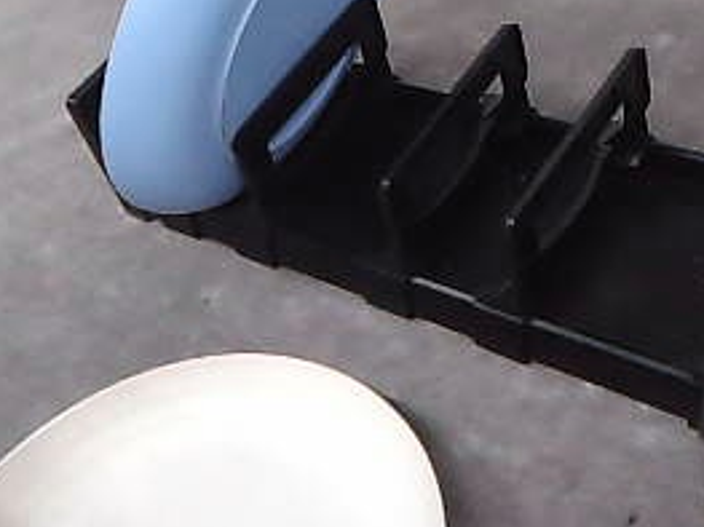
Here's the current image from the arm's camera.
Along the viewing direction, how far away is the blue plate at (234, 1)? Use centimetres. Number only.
46
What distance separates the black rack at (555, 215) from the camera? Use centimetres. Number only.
48
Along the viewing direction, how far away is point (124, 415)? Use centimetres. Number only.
51
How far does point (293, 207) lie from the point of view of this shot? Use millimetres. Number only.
565
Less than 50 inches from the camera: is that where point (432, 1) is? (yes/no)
yes
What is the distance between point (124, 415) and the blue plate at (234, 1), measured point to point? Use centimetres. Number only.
18
